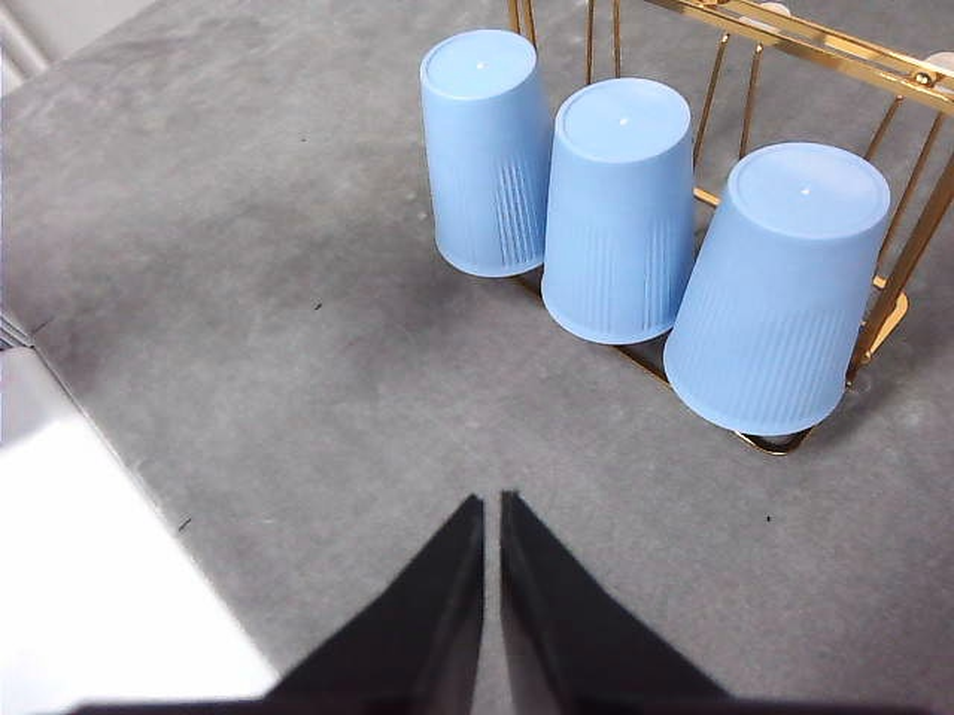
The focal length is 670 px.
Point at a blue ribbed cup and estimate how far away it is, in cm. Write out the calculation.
Pixel: (763, 335)
Edges: (738, 431), (813, 144)
Size in the image = √((813 − 738)² + (431 − 144)²) = 297 px
Physical size ≈ 11.5 cm
Depth = focal length × physical size ÷ size in the image = 670 × 11.5 ÷ 297 = 25.9 cm
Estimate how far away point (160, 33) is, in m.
0.685
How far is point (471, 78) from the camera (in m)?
0.307
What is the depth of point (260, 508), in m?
0.378
